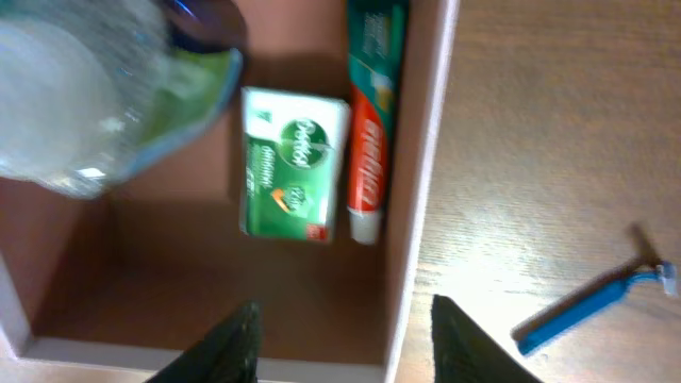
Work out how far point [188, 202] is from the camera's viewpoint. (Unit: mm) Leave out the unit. 238
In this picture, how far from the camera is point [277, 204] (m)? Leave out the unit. 0.208
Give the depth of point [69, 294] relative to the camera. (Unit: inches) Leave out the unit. 8.1
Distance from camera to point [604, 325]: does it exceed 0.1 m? yes
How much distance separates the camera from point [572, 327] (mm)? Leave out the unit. 254
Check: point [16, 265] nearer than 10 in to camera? yes
